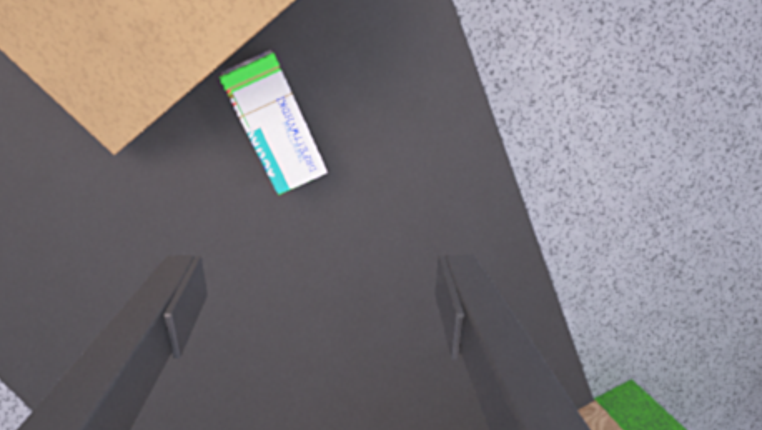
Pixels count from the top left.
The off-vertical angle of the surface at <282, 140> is 90°.
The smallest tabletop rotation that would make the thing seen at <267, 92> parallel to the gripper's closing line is 68°.
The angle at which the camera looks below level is 63°.
